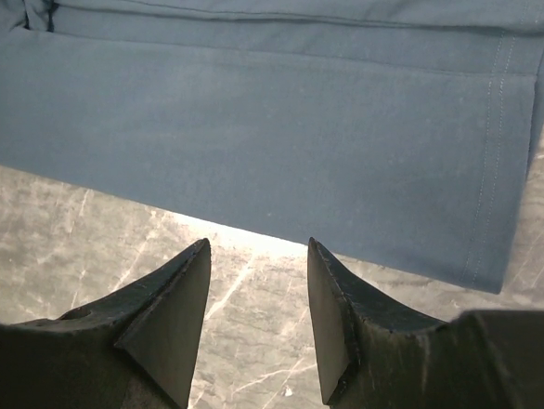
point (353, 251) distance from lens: 0.25 metres
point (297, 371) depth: 0.27 metres
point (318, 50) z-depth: 0.24 metres
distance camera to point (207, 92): 0.27 metres
